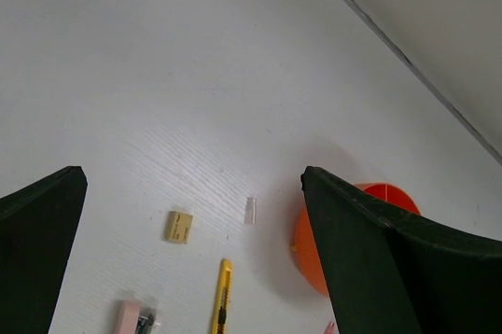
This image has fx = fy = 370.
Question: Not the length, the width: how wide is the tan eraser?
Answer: About 0.03 meters.

